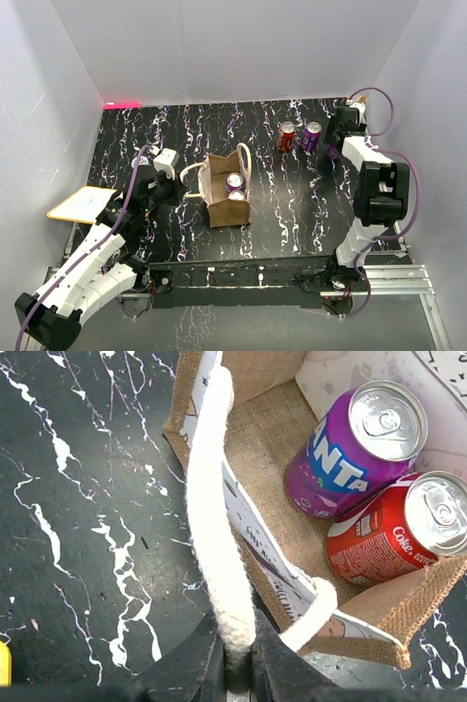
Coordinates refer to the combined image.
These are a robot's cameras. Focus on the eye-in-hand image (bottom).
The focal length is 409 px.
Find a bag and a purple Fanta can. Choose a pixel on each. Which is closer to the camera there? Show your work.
Bag: pixel (261, 447), depth ≈ 35.1 cm
Purple Fanta can: pixel (354, 447), depth ≈ 24.4 cm
Comparison: 24.4 < 35.1
Closer to the camera: purple Fanta can
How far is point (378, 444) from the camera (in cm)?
24.3
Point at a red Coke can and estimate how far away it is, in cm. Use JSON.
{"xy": [401, 531], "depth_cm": 24.4}
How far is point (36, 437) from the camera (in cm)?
31.7
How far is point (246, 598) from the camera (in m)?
0.102
